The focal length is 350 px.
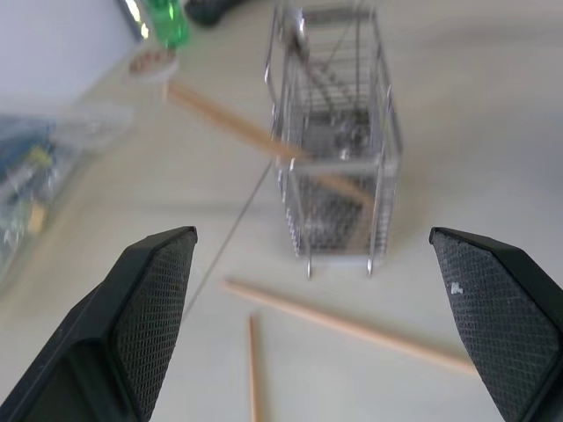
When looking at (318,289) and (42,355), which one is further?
(318,289)

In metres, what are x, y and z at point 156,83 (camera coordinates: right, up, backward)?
(-0.206, 0.215, -0.570)

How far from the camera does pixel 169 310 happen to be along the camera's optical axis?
0.262 feet

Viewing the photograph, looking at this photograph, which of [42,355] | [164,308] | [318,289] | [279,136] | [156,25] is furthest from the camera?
[156,25]

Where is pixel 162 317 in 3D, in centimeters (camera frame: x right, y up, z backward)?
(-2.6, -2.3, -7.5)

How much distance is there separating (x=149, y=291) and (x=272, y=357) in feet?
0.77

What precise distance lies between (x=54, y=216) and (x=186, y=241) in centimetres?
41.3

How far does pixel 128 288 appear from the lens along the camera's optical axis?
0.211 feet

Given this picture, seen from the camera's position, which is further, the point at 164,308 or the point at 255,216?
the point at 255,216

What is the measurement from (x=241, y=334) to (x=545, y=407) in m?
0.26

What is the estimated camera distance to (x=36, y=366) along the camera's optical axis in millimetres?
54

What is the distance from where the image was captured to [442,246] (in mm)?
95

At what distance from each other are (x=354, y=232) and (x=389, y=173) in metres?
0.08

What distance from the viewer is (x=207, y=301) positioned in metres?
0.32

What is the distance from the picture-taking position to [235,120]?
0.623 ft

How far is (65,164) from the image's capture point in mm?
427

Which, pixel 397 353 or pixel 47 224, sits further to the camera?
pixel 47 224

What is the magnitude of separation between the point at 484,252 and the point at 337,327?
0.22m

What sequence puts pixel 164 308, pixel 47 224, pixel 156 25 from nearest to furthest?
pixel 164 308
pixel 47 224
pixel 156 25

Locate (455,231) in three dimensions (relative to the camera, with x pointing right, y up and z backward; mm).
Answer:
(47, -5, -93)

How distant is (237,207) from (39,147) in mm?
261

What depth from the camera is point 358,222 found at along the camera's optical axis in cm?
27.3

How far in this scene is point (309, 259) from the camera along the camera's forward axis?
1.007 feet
